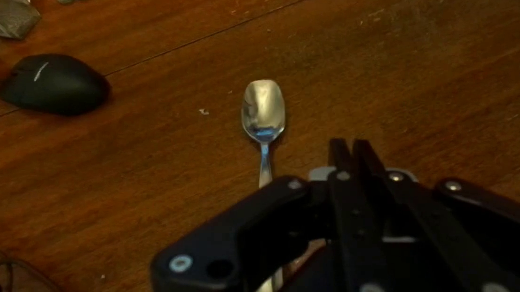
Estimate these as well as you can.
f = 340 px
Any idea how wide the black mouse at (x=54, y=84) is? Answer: Roughly 5.9 centimeters.
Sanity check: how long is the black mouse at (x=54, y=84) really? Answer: It comes to about 9.6 centimeters.
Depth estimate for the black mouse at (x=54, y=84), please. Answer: 32.1 centimeters.
